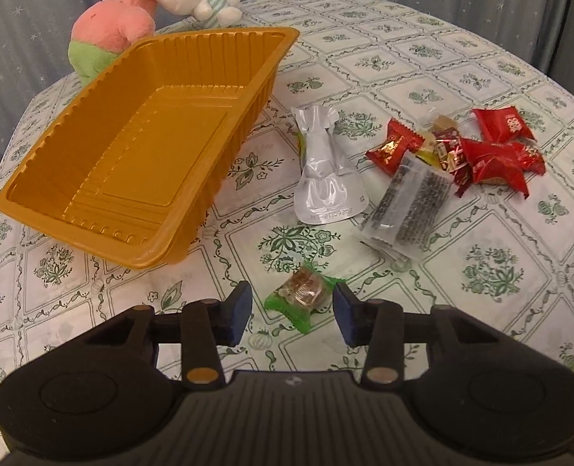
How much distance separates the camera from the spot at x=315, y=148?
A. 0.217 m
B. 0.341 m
A

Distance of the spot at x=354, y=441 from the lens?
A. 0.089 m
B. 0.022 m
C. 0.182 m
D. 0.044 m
D

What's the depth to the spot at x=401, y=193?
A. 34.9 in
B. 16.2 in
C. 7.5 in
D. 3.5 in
C

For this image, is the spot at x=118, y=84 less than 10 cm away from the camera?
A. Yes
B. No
B

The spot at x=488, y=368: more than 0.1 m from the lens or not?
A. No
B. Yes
A

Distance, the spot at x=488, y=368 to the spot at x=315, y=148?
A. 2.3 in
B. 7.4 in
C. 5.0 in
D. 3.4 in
B

